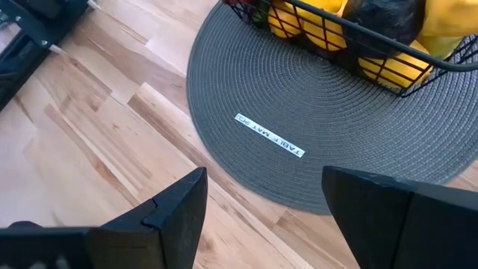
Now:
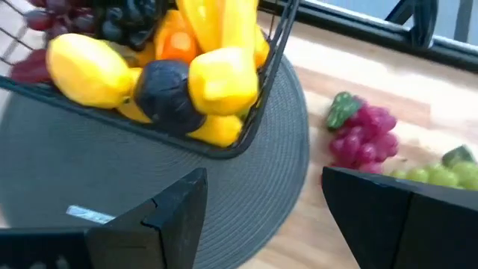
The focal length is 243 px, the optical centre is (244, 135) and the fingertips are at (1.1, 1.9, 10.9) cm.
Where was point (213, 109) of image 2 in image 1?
[449, 24]
